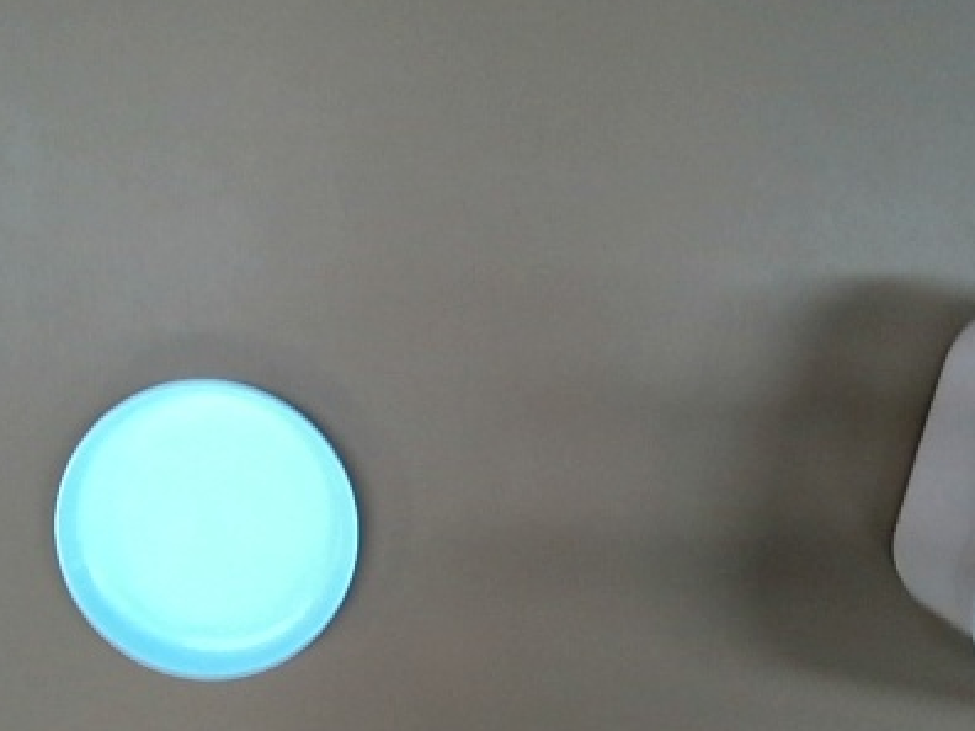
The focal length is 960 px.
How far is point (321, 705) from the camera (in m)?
0.623
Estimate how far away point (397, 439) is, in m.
0.595
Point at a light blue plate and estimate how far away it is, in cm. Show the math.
Position in the image: (205, 503)
Edge pixels: (55, 529), (358, 529)
Size in pixels = 358 - 55 = 303 px
Physical size: about 18.8 cm
Depth = focal length * physical size / size in pixels = 960 * 18.8 / 303 = 59.6 cm
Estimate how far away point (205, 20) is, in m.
0.555
